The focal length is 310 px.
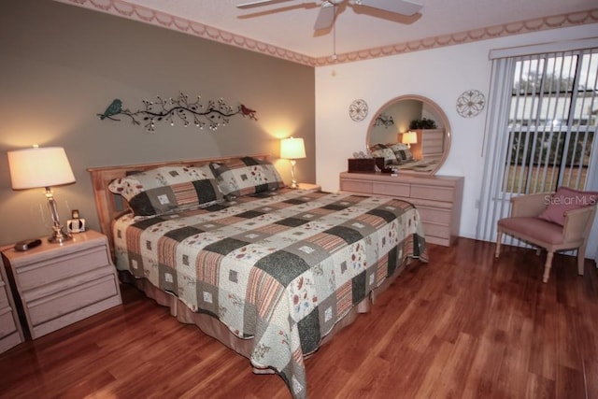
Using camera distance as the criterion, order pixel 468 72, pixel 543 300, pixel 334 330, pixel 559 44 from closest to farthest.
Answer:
pixel 334 330 → pixel 543 300 → pixel 559 44 → pixel 468 72

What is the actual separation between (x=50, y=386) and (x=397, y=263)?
242 centimetres

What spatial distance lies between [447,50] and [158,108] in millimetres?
3260

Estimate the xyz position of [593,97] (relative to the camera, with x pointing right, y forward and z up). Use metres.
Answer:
(2.82, 2.97, 0.97)

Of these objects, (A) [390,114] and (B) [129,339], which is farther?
(A) [390,114]

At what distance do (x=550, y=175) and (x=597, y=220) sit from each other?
1.95ft

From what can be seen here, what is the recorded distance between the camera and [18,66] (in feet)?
7.24

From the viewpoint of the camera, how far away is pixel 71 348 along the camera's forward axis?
6.57 ft

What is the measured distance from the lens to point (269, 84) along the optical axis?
4039 millimetres

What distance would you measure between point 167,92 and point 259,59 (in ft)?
4.34

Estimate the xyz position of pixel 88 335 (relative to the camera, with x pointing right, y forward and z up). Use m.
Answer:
(-1.43, 2.12, -0.93)

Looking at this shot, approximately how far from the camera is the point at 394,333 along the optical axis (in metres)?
2.10

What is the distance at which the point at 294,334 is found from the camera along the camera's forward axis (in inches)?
60.6

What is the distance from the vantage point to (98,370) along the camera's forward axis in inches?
71.4

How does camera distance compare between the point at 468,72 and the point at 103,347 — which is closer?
the point at 103,347

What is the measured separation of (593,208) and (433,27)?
2.28 m

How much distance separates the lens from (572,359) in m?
1.83

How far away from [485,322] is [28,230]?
343 cm

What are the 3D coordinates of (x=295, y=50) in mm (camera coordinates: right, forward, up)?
(-44, 4207, 2007)

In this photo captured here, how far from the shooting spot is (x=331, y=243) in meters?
1.91

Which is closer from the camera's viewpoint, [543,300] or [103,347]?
[103,347]

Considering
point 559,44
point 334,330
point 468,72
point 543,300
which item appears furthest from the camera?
point 468,72

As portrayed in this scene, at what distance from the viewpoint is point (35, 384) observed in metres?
1.72
